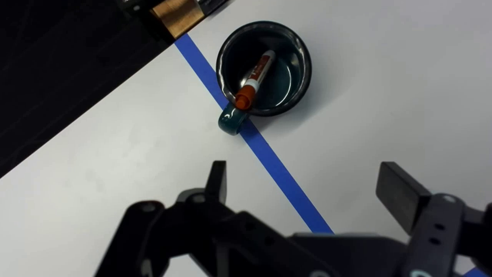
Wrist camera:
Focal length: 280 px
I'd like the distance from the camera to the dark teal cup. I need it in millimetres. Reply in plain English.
I'd say 323 mm.
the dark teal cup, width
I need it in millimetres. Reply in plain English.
That'd be about 101 mm.
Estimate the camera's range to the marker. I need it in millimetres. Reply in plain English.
287 mm from the camera.
